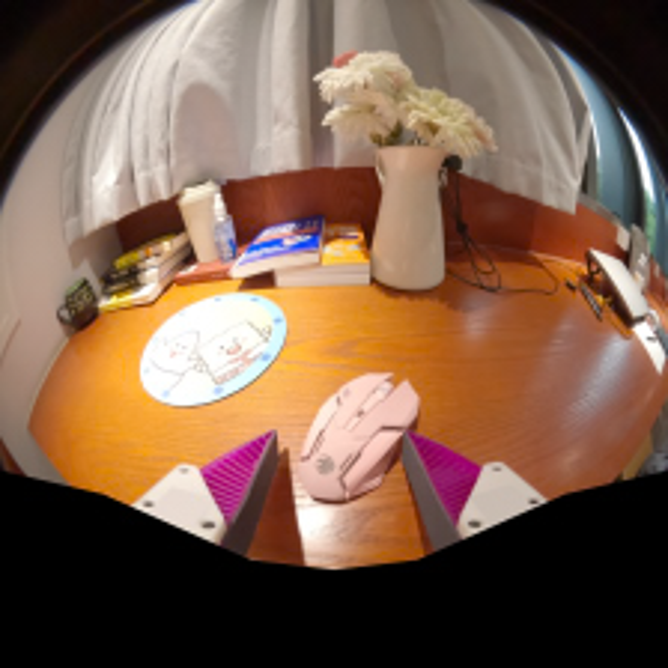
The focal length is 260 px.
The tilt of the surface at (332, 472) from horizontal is 37°.
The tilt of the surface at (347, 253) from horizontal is 2°.
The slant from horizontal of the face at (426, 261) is 78°.
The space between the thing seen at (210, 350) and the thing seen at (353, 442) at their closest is 101 mm.
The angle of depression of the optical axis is 40°.
